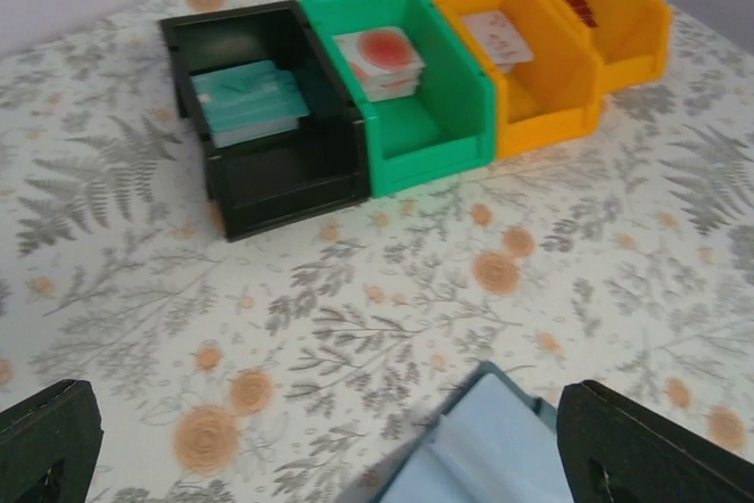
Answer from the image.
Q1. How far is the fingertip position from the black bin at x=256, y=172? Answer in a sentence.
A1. From the fingertips, the distance to the black bin comes to 34.7 cm.

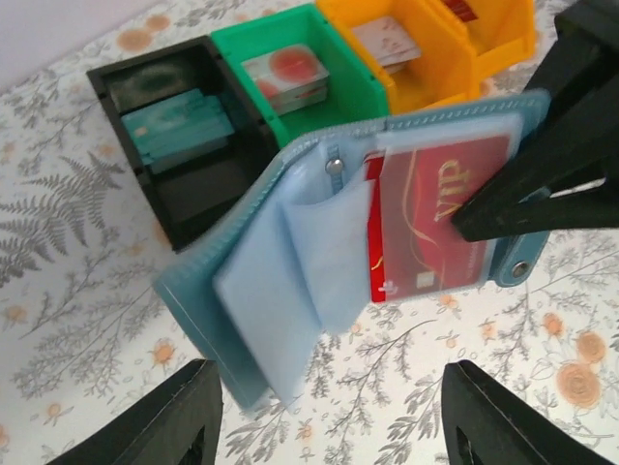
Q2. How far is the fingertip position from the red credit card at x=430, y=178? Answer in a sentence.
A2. From the fingertips, the distance to the red credit card at x=430, y=178 comes to 9.1 cm.

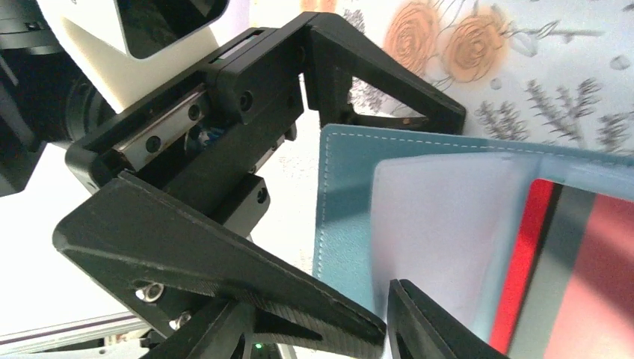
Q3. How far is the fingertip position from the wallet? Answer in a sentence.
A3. From the fingertips, the distance to the wallet comes to 5.3 cm.

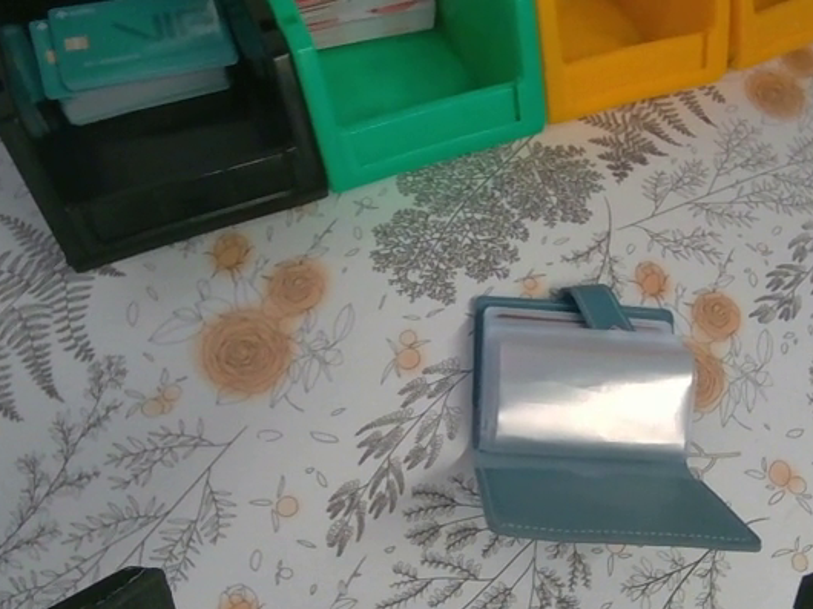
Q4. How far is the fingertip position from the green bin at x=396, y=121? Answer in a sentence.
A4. From the fingertips, the distance to the green bin comes to 27.8 cm.

